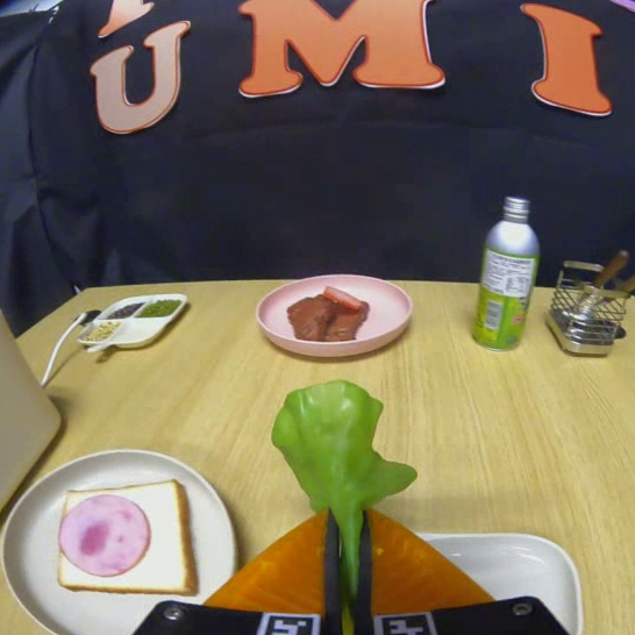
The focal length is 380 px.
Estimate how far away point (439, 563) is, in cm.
9.9
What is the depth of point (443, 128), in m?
0.521
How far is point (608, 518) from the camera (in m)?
0.220
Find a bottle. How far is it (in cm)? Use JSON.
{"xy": [512, 247], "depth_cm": 36.5}
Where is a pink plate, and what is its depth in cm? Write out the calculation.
Location: (389, 299)
Edges: (256, 315), (409, 315)
Apparent size = 409 - 256 = 153 px
Actual size ≈ 20.9 cm
Depth = focal length · actual size / apparent size = 380 · 20.9 / 153 = 51.9 cm
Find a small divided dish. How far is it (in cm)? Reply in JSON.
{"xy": [145, 326], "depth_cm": 49.7}
